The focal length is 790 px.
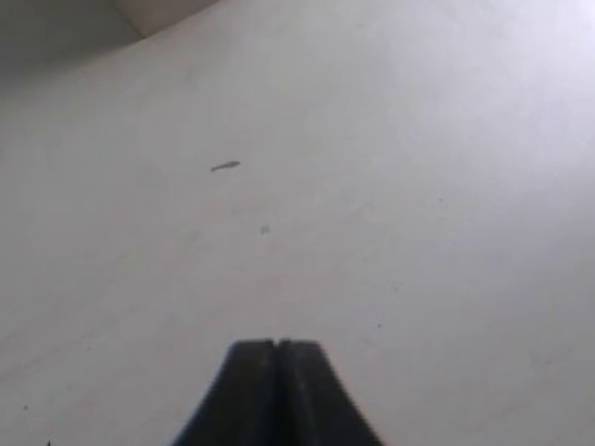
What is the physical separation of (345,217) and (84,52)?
0.436 ft

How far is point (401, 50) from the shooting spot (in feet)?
1.329

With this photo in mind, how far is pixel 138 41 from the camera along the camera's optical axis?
34.5 centimetres

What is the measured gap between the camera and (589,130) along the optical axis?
0.436m

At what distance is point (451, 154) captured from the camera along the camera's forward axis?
0.391 m

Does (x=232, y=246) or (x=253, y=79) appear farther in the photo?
(x=253, y=79)

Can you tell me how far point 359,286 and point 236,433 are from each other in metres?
0.255

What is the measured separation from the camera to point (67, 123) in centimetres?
31.7

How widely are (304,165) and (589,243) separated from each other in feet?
0.506

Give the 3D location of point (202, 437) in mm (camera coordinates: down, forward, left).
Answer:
(23, 88, 10)

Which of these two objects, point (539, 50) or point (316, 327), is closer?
point (316, 327)

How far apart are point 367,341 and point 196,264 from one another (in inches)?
3.09

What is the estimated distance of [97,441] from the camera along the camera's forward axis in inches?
10.93

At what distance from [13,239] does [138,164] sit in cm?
5.9

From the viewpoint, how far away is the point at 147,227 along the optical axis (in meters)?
0.314

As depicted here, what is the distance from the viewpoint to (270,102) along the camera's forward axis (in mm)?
360

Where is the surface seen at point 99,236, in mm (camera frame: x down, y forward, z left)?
(5, 305, 76)

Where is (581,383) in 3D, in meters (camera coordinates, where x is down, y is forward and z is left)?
(0.072, 0.368, -0.128)

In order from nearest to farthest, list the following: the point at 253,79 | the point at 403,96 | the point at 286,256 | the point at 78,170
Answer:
the point at 78,170
the point at 286,256
the point at 253,79
the point at 403,96

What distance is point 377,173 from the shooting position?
0.369 metres

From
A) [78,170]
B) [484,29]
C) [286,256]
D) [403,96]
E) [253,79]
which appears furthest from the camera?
[484,29]

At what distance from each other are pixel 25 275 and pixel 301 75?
0.159 meters
